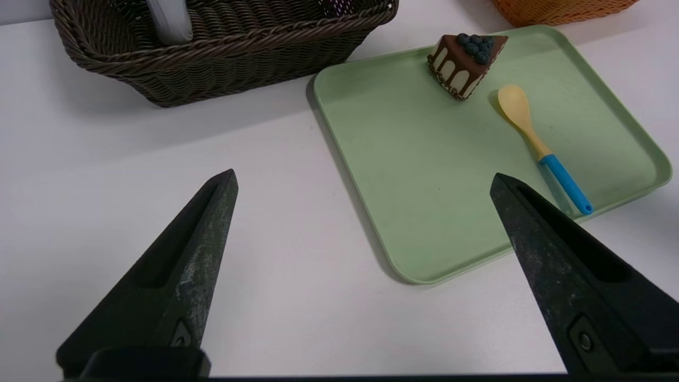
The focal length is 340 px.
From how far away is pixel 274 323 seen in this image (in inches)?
11.45

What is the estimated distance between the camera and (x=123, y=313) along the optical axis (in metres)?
0.065

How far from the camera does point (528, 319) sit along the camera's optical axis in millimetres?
320

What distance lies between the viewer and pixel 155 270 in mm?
75

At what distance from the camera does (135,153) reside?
340 mm

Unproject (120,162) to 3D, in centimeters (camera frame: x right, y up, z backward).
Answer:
(-21.5, 3.1, -33.4)

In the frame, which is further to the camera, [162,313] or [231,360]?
[231,360]

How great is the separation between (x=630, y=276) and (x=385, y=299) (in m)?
0.248

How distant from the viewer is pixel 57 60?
37.4 centimetres

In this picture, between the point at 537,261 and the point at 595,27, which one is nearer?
the point at 537,261

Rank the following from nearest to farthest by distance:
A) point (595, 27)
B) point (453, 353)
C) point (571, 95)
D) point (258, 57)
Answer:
point (453, 353), point (258, 57), point (571, 95), point (595, 27)

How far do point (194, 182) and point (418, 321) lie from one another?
9.84 inches

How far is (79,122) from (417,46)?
0.405 m

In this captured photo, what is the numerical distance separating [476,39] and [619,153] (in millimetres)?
228

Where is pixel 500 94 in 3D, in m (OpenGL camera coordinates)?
(0.199, 0.122, -0.419)

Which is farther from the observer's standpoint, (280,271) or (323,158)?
(323,158)

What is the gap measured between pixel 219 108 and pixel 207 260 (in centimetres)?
32.0

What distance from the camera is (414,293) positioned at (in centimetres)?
31.7

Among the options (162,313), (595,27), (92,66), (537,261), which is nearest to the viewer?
(162,313)

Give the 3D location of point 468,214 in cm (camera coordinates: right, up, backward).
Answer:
(13.6, -2.1, -35.6)

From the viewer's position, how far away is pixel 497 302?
32.3 centimetres

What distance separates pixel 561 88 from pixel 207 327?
50.7cm

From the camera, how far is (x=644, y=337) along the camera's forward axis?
0.063m
